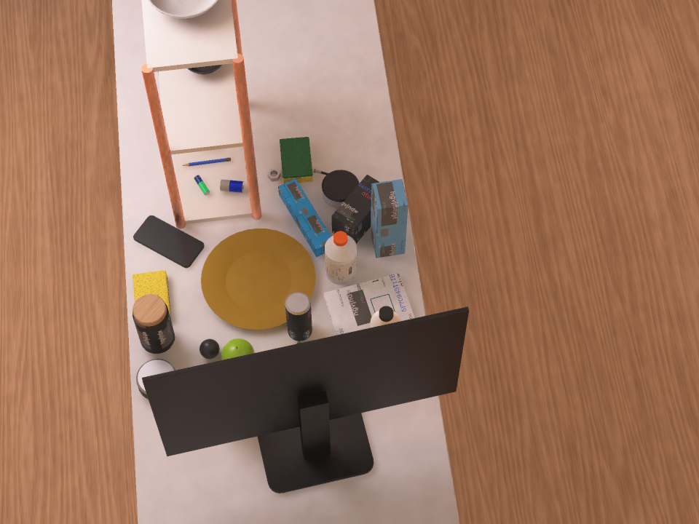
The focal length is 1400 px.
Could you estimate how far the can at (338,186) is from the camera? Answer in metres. The depth is 3.14 m.
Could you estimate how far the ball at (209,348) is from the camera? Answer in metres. Depth: 2.94 m.
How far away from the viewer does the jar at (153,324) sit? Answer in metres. That's 2.86 m.
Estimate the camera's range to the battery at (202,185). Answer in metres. 3.15 m, roughly.
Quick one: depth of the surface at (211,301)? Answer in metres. It's roughly 3.03 m from the lens.
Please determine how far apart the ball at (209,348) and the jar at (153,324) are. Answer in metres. It comes to 0.15 m.
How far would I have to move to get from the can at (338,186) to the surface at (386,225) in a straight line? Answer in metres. It comes to 0.22 m.
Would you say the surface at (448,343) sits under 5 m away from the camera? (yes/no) Yes
